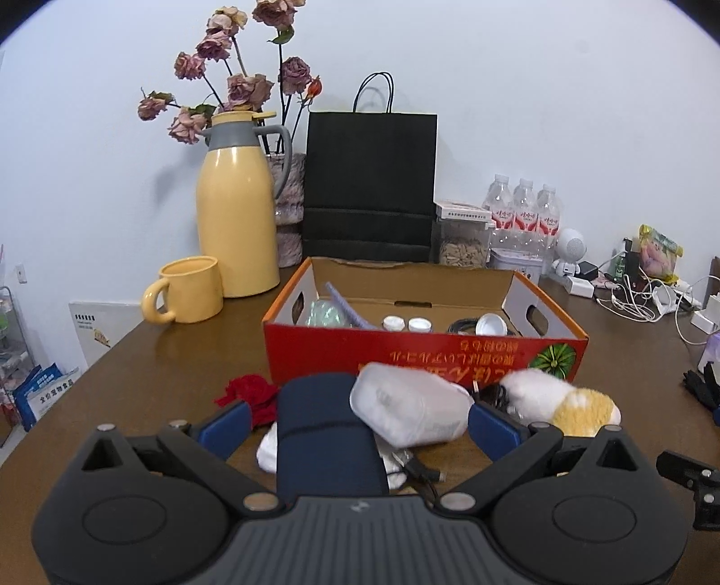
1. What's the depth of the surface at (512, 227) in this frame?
667 millimetres.
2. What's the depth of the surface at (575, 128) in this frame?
583 millimetres.
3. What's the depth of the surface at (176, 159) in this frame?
689 millimetres.
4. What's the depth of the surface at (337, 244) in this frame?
656 millimetres.
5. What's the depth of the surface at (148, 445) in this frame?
79 millimetres.
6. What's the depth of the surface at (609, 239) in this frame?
691 millimetres.
